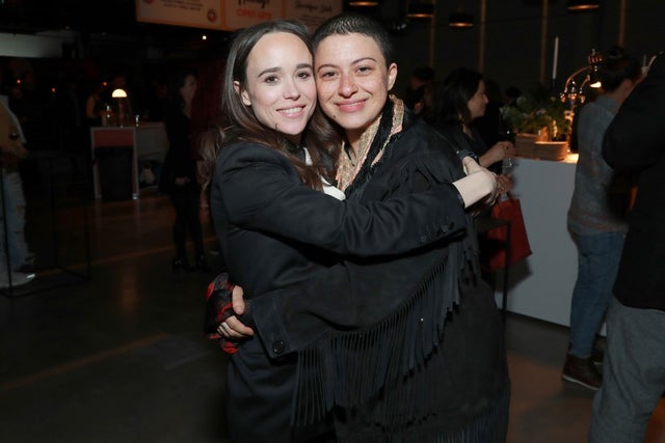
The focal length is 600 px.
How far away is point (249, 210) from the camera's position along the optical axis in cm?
128

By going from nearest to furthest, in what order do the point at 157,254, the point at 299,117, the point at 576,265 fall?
the point at 299,117 → the point at 576,265 → the point at 157,254

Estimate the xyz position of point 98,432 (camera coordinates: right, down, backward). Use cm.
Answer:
(-107, 97, -276)

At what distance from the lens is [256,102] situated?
4.74 feet

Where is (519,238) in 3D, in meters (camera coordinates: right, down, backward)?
(1.10, 0.10, -3.54)

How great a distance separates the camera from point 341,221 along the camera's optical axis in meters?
1.21

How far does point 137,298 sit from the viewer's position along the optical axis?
14.9 feet

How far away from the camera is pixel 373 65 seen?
4.74 ft

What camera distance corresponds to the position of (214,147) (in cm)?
149

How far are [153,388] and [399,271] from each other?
2321 millimetres

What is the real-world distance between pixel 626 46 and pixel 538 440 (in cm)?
954

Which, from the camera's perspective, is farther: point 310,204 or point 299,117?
point 299,117

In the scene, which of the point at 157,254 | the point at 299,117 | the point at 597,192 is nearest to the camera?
the point at 299,117

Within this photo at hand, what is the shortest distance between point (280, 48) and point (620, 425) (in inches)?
58.4

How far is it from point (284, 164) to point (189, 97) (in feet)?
12.5

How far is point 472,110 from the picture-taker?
3623 mm

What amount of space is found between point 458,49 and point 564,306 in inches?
390

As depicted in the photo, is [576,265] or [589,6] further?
[589,6]

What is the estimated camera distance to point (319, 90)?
150 centimetres

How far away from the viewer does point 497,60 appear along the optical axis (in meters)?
12.1

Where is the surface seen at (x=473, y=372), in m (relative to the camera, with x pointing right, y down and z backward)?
(0.31, 0.33, -1.32)

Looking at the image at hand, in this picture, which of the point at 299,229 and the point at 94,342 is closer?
the point at 299,229

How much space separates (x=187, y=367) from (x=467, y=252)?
8.18 feet
